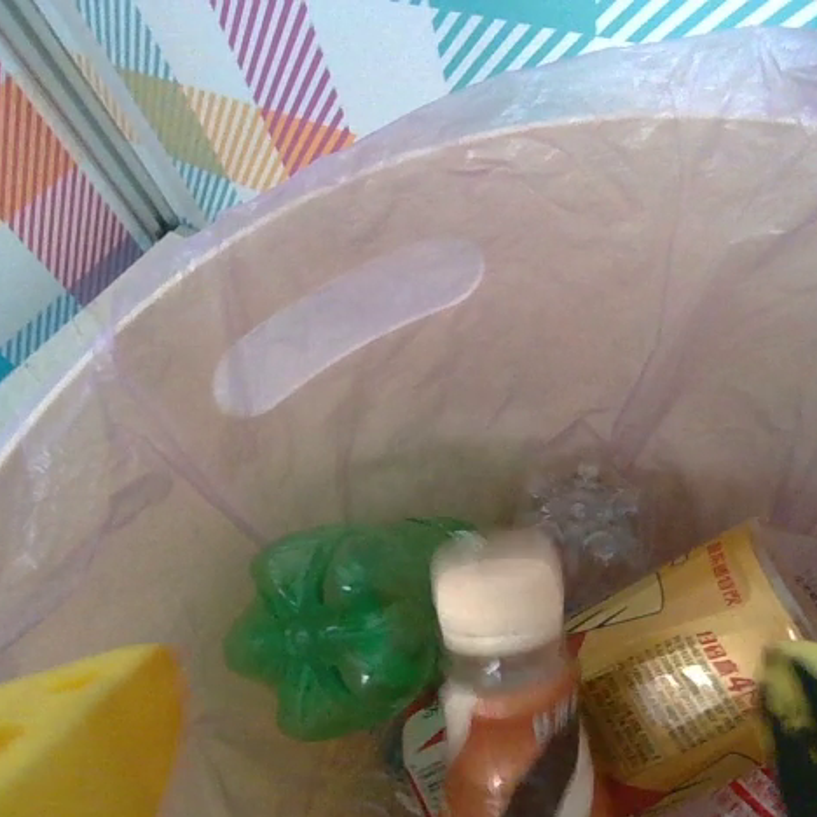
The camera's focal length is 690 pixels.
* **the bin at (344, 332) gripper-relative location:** 0.037 meters left, then 0.004 meters up, then 0.132 meters forward
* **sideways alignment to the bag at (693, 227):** 0.063 meters right
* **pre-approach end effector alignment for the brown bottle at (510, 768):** 0.011 meters right, then 0.071 meters down
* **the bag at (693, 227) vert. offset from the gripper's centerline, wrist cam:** 0.037 meters up
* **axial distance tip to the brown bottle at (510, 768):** 0.039 meters
